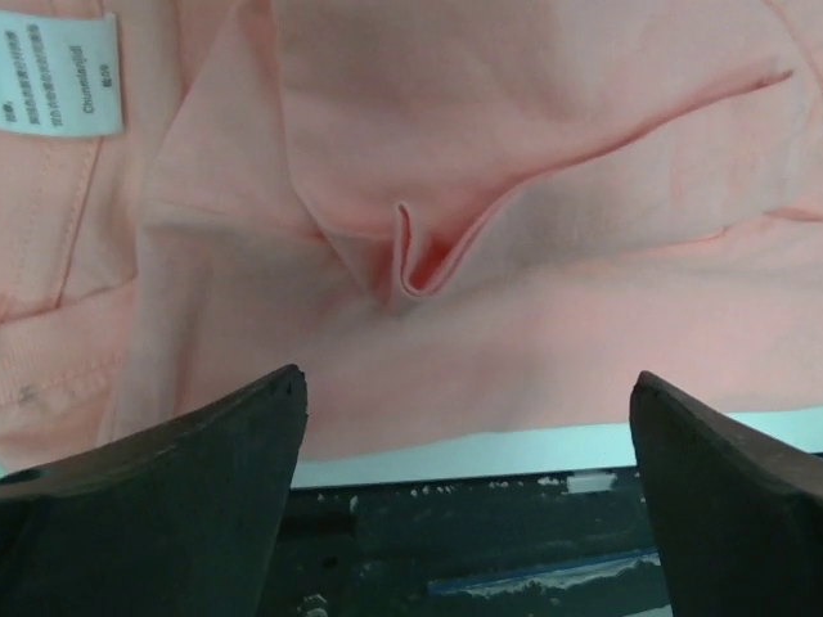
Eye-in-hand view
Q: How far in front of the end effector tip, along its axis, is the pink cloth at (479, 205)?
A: 6.1 cm
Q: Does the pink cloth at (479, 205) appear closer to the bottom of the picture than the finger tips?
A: no
